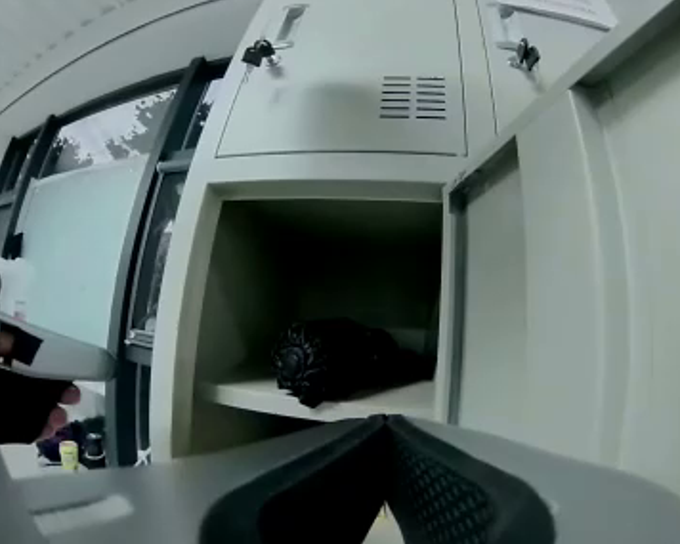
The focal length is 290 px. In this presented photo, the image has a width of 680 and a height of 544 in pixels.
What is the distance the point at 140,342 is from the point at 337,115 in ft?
4.046

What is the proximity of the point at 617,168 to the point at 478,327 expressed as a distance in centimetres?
12.8

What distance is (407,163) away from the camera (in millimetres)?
238

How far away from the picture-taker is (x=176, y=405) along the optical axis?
244 mm

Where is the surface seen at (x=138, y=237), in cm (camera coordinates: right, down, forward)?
(-84.2, -14.3, 110.9)

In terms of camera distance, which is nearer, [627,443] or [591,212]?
[627,443]

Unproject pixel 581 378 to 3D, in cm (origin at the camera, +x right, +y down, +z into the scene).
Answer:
(9.2, 4.2, 8.4)

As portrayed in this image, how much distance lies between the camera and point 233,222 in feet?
1.103

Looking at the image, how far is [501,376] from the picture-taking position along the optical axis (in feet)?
0.464

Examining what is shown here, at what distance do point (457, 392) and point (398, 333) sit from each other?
378 mm

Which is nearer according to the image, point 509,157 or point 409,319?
point 509,157

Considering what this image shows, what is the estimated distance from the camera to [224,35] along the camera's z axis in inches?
46.15

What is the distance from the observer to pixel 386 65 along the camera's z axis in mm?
267

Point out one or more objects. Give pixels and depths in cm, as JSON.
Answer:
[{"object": "umbrella", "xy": [331, 361], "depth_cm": 26.3}]

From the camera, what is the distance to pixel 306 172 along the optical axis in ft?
0.845

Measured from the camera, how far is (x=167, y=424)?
23.7 centimetres

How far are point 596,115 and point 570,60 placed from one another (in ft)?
0.886

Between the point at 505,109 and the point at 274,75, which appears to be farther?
the point at 274,75
